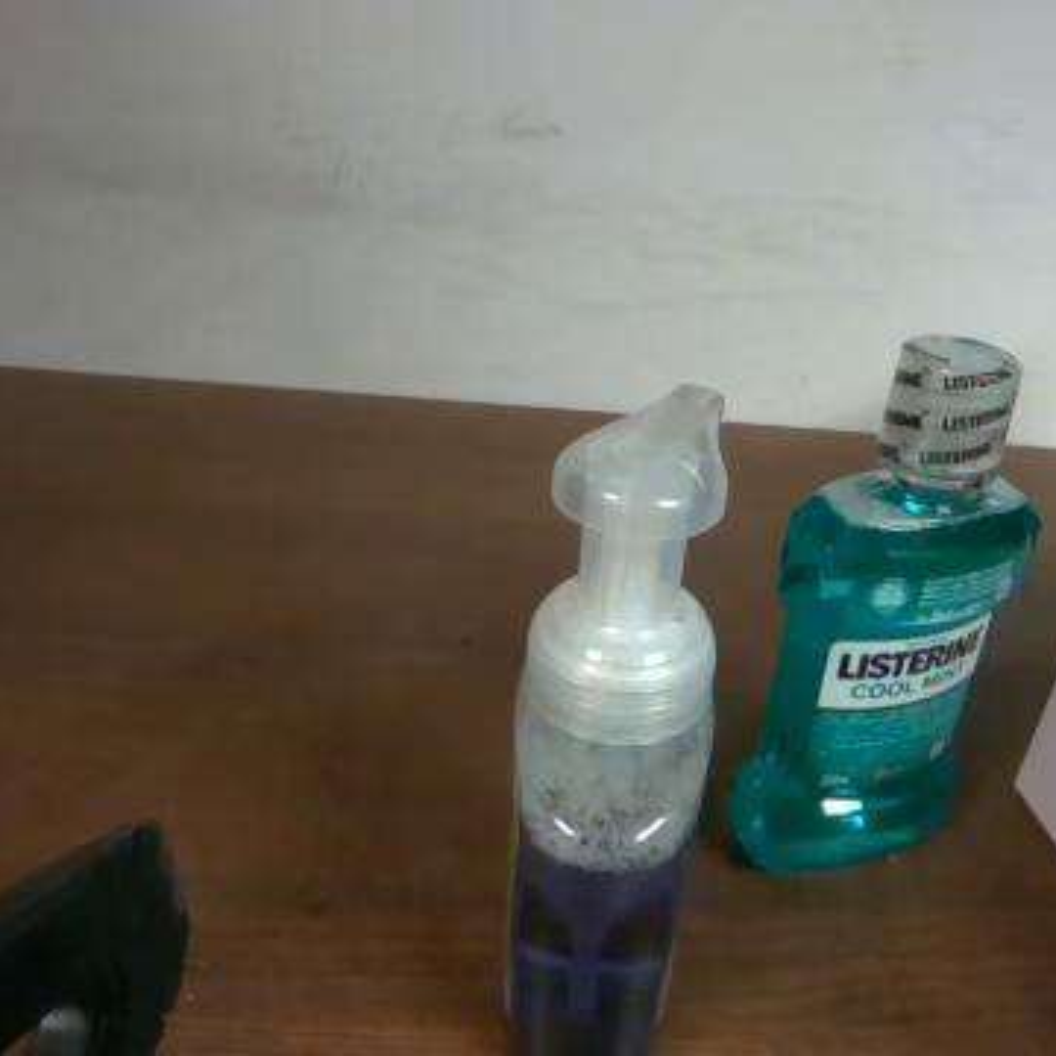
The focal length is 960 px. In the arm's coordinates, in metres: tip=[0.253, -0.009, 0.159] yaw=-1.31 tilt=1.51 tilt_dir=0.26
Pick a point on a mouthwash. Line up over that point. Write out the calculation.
Mouthwash: pixel (913, 532)
Spot straight below the gripper: below the image
Offset right in the image ≈ 0.073 m
Offset up in the image ≈ 0.151 m
Image right, in the arm's axes = (cos(yaw), sin(yaw)) = (cos(-1.31), sin(-1.31)) = (0.258, -0.966)
Image up, in the arm's axes = (-sin(yaw), cos(yaw)) = (0.966, 0.258)
Move = offset right * image right + offset up * image up = 0.073 * (0.258, -0.966) + 0.151 * (0.966, 0.258) = (0.165, -0.032) m
New position = tip + move = (0.253, -0.009) + (0.165, -0.032) = (0.418, -0.041) m
Distance to move = sqrt(0.165^2 + (-0.032)^2) = 0.168 m
Lined up already (within 0.02 m)? 0.168 >= 0.02, so no
